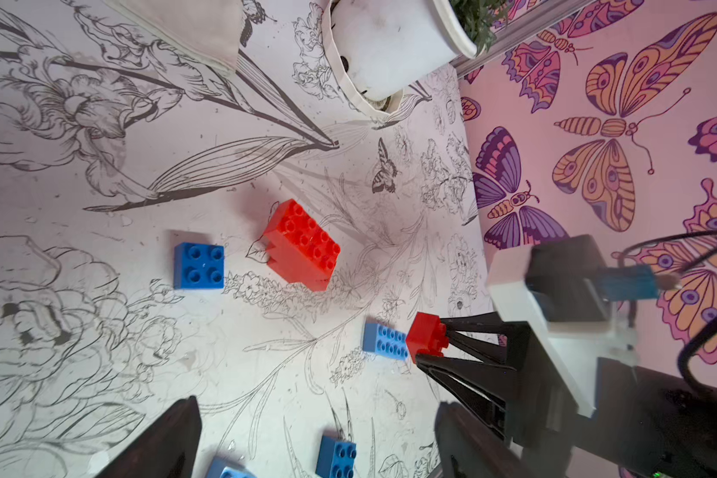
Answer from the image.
Turn the picture a quarter turn clockwise: would the small blue square brick @ 198,266 be below or above the long blue brick @ 383,340?
Above
In this photo, which way should my eyes move to go from the long blue brick @ 383,340 to the small blue square brick @ 198,266, left or right?
Left
Suppose a person claims the long blue brick @ 383,340 is farther from the lens than the small blue square brick @ 198,266. Is that person right or wrong?
Right
